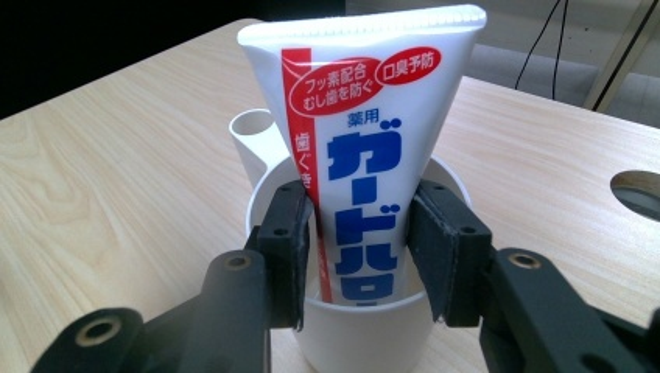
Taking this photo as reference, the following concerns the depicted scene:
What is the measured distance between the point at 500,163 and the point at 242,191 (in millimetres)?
203

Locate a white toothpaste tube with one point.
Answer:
[366,117]

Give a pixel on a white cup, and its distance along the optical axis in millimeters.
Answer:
(349, 333), 91 millimeters

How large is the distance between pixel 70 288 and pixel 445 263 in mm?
244

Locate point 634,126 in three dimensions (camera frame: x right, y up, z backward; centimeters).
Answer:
(25.3, 4.9, -27.8)

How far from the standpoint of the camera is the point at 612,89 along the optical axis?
1135 mm

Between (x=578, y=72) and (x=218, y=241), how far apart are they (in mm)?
1398

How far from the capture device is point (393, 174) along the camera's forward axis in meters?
0.08

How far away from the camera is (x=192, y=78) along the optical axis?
41.2 cm

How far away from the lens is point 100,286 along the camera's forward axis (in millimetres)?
216

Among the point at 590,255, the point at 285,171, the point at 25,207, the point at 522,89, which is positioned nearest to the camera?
the point at 285,171

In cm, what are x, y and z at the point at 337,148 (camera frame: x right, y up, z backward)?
(0.2, 0.9, -8.0)

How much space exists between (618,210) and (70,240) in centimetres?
38.2

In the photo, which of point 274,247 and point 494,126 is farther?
point 494,126

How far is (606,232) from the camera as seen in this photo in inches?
8.34

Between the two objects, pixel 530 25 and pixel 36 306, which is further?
pixel 530 25

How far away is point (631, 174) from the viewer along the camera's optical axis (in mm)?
248

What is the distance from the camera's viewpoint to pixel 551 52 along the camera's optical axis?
1.18 meters

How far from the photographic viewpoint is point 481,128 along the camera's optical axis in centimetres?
29.5
